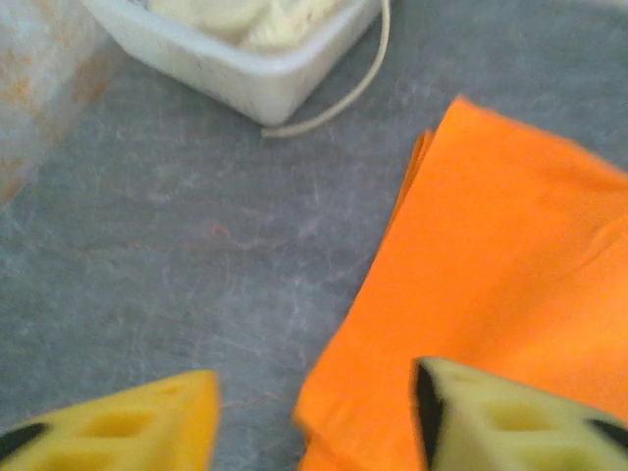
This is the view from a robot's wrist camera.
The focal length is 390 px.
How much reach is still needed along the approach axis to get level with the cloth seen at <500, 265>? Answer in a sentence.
The cloth seen at <500, 265> lies ahead of the gripper tips, along the gripper axis, by 17.9 cm.

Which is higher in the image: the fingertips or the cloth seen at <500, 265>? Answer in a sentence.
In the image, the cloth seen at <500, 265> appears higher than the fingertips.

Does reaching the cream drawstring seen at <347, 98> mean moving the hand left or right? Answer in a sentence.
To line up with the cream drawstring seen at <347, 98>, the gripper must shift right.

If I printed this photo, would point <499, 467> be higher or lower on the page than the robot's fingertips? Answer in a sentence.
Point <499, 467> is lower in the photo.

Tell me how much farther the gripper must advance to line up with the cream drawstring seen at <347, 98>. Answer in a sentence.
Only counting the approach direction, the cream drawstring seen at <347, 98> is forward of the fingertip plane by 30.4 cm.

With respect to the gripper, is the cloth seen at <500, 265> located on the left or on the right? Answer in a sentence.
Compared with the jaws, the cloth seen at <500, 265> is off to the right.

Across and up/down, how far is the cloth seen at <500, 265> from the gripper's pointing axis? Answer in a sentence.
The sideways and vertical offset from the gripper's axis to the cloth seen at <500, 265> is 13.8 cm right and 7.1 cm down.

